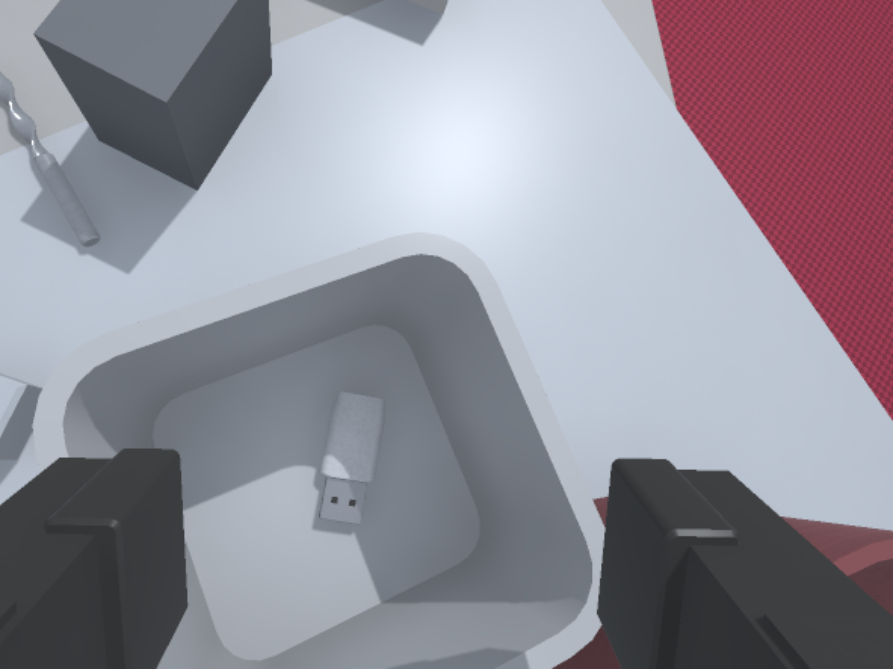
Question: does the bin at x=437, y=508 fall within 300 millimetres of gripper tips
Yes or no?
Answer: yes

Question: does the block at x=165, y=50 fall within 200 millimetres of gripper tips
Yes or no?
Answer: yes

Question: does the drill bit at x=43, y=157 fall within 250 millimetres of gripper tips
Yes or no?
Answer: yes

